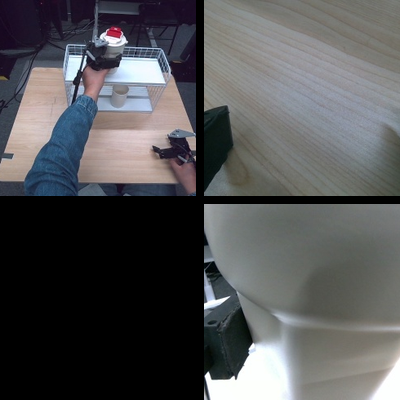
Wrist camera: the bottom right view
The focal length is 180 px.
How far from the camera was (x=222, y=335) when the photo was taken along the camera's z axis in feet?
0.239

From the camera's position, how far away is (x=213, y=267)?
1.906 metres

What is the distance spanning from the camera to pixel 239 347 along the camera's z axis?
85 millimetres

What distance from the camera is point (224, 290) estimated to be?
5.725ft

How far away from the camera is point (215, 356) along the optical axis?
0.077 metres

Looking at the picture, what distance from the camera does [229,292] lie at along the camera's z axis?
5.709 feet
